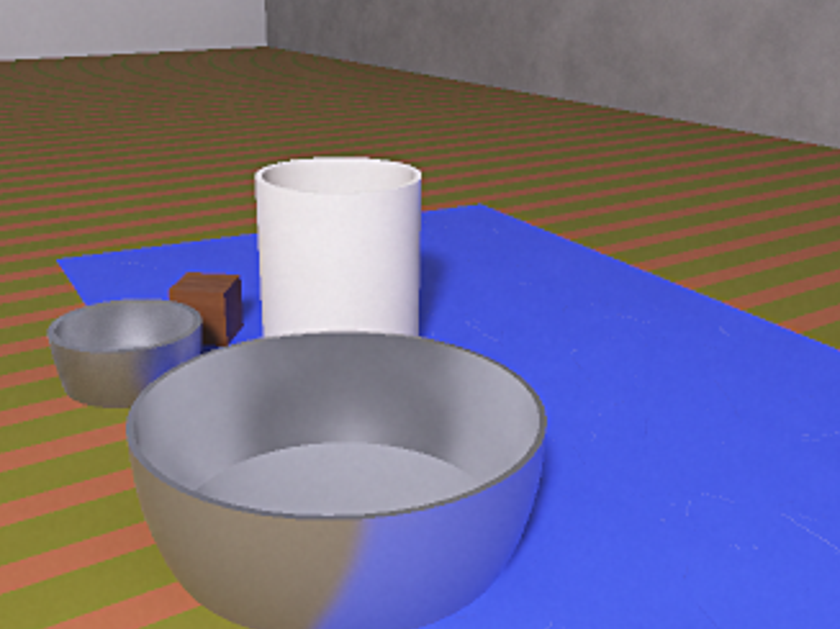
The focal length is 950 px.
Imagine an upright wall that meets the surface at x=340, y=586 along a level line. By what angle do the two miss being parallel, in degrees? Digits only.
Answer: 9
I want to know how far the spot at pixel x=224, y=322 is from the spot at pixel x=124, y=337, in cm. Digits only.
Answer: 4
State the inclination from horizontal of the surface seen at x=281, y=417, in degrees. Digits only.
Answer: 75
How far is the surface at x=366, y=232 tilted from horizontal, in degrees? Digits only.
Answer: 90
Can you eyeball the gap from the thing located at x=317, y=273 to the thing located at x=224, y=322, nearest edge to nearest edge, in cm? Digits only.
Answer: 2
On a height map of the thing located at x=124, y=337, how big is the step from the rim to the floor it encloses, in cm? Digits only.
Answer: 2
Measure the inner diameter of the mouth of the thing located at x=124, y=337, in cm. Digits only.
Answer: 6
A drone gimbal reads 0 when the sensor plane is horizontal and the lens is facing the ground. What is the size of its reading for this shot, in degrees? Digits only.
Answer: 69
